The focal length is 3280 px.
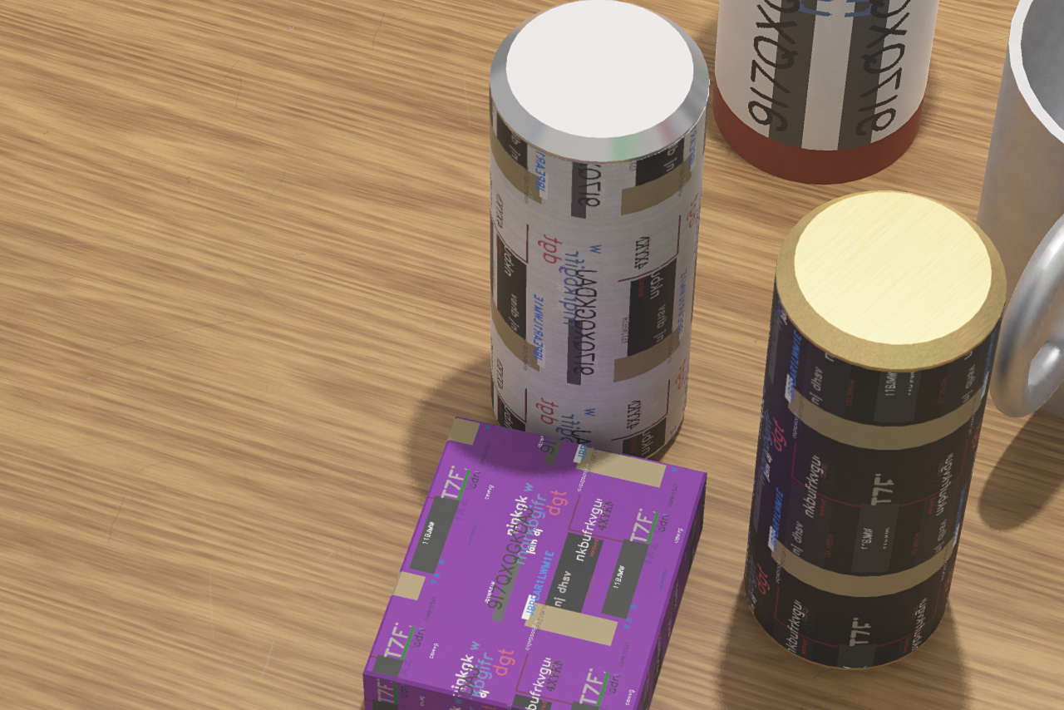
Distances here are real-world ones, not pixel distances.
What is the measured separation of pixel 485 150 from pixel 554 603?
6.96 inches

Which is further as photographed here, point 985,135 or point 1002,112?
point 985,135

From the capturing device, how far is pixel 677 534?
0.83 meters

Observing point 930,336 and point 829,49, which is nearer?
point 930,336

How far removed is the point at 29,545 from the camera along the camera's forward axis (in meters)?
0.86

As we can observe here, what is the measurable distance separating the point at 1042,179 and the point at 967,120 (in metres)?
0.13

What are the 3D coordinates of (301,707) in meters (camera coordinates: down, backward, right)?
(0.090, -0.833, -0.059)

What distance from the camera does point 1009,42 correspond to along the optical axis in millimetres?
838

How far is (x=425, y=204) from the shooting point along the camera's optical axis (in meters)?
0.94

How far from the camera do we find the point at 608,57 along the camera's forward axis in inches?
31.06

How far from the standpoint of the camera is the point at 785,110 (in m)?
0.92

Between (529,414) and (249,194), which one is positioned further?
(249,194)

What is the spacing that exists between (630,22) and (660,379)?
0.10 meters

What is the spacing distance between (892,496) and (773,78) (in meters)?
0.18

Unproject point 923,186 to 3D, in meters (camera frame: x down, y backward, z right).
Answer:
(-0.048, -0.941, 0.112)

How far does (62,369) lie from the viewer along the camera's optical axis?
89.9cm

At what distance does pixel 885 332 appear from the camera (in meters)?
0.74
